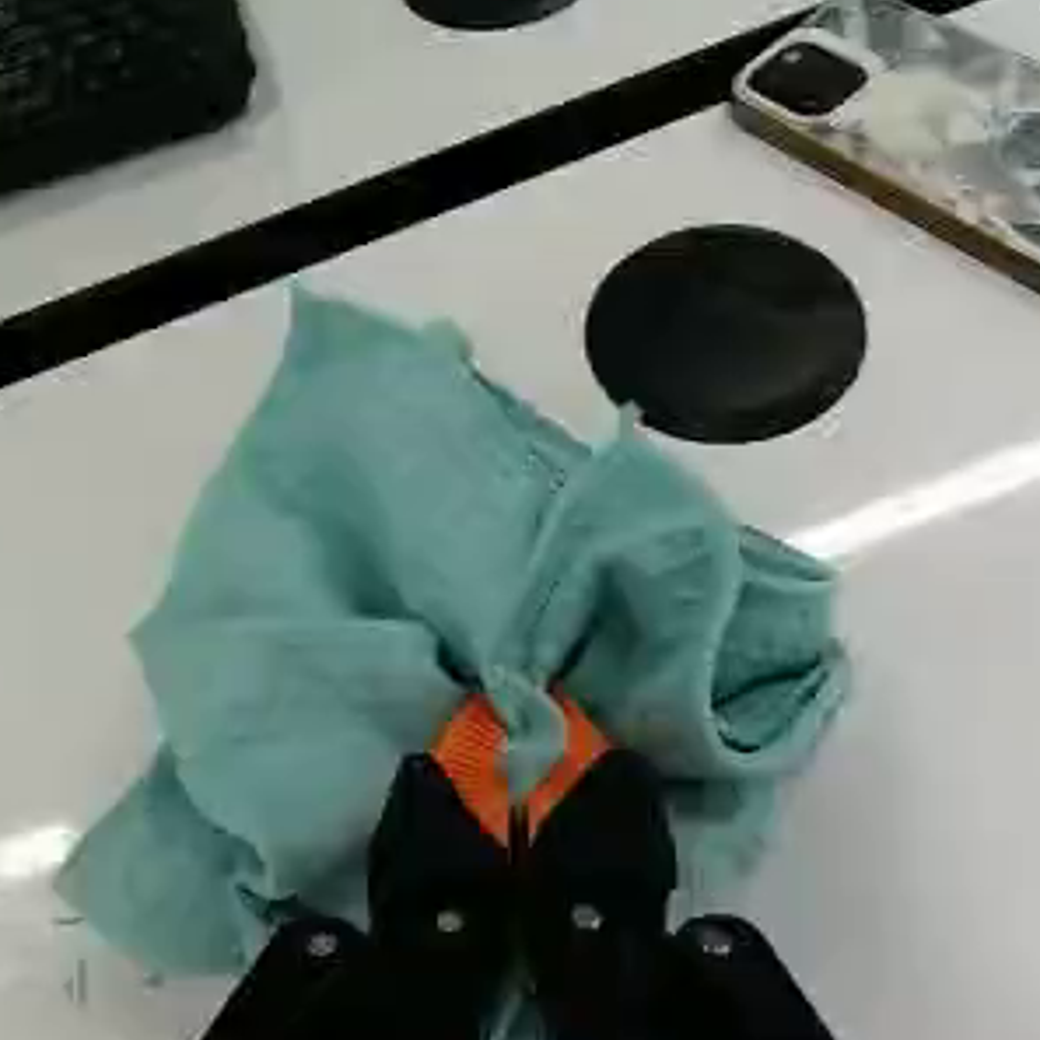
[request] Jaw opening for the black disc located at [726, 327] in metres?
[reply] I'd say 0.089 meters.
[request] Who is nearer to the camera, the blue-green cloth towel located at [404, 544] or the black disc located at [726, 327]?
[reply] The blue-green cloth towel.
